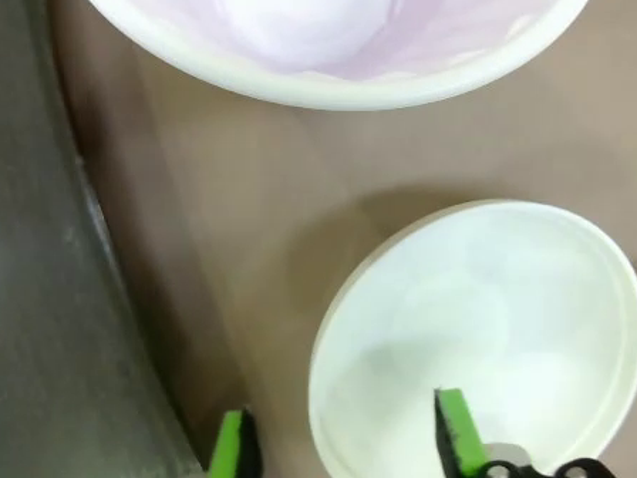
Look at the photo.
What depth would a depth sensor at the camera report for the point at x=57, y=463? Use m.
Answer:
Around 0.182 metres
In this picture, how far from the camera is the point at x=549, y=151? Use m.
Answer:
Around 0.196 metres
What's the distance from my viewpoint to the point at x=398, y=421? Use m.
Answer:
Around 0.180 metres
